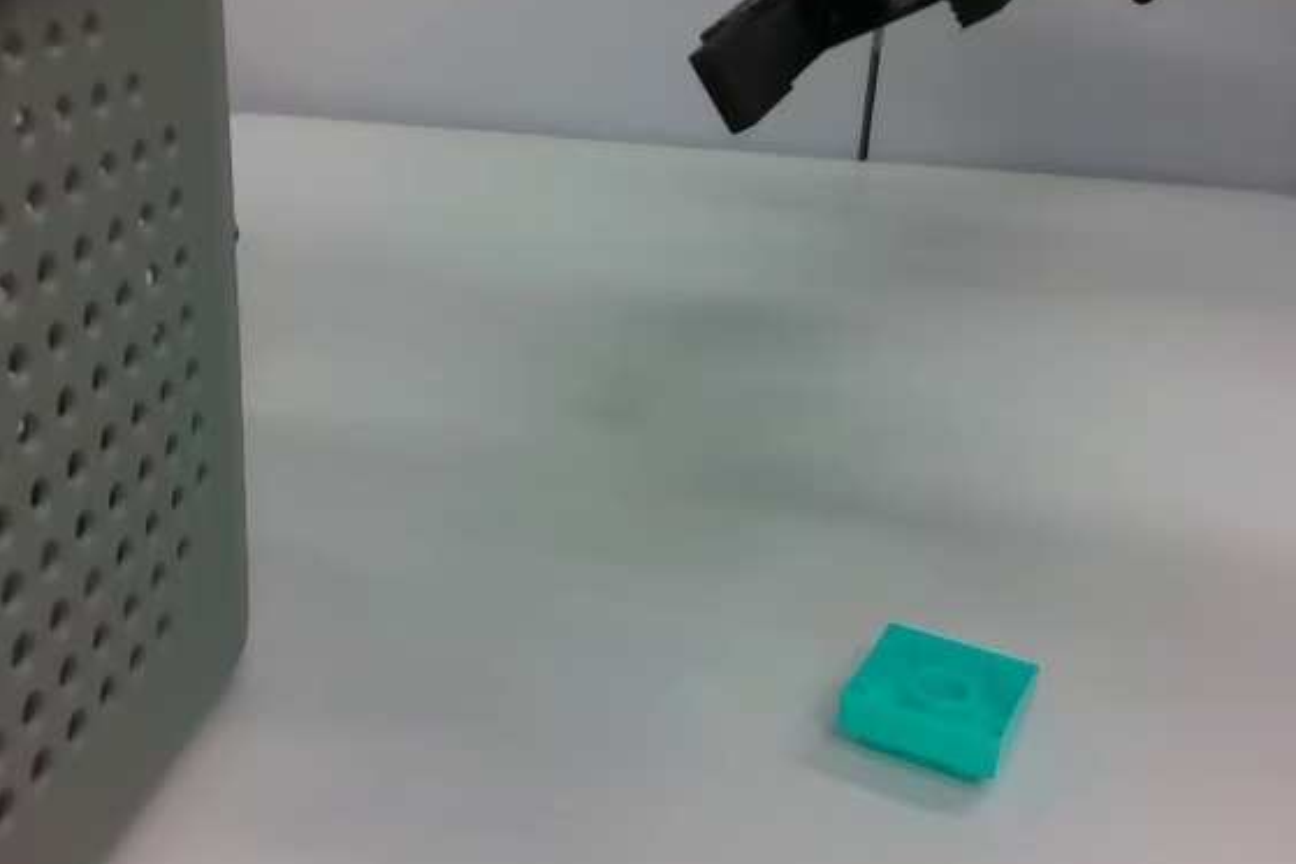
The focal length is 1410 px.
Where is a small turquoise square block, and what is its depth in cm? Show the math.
Pixel: (935, 698)
Endpoints: (855, 672), (1012, 727)
Size in pixels = √((1012 - 855)² + (727 - 672)²) = 166 px
Actual size ≈ 3.1 cm
Depth = focal length · actual size / size in pixels = 1410 · 3.1 / 166 = 26.3 cm
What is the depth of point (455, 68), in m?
0.801
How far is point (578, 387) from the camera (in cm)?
45.4
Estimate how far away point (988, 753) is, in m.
0.269
